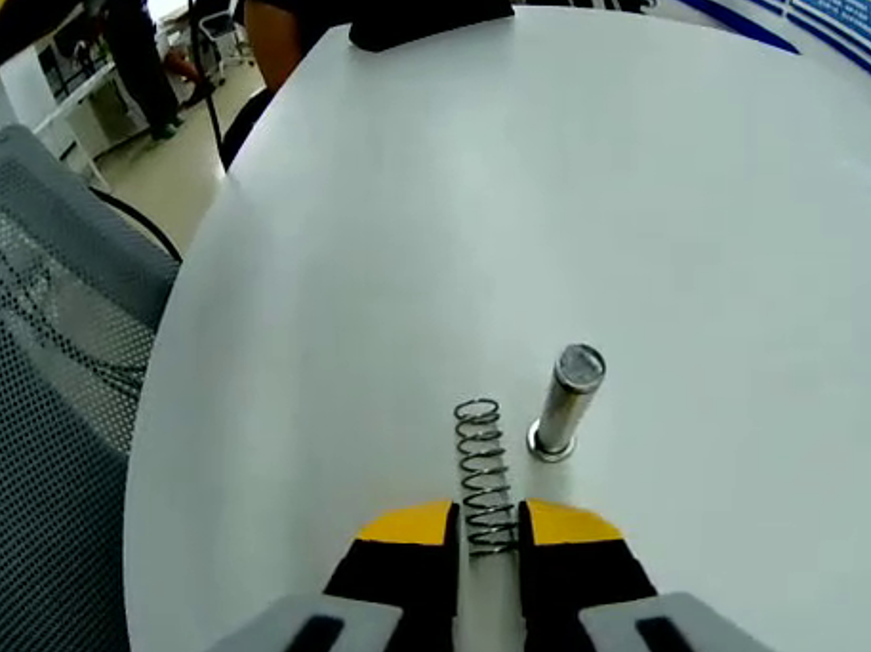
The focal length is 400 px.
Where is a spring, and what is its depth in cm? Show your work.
Pixel: (481, 469)
Endpoints: (459, 480), (507, 473)
Apparent size = √((507 − 459)² + (480 − 473)²) = 49 px
True size ≈ 1.6 cm
Distance from the camera = focal length × true size / apparent size = 400 × 1.6 / 49 = 13.1 cm
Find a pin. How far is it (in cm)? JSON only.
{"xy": [567, 401], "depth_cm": 8.9}
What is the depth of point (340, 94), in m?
0.303
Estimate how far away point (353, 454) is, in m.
0.131
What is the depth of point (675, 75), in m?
0.331
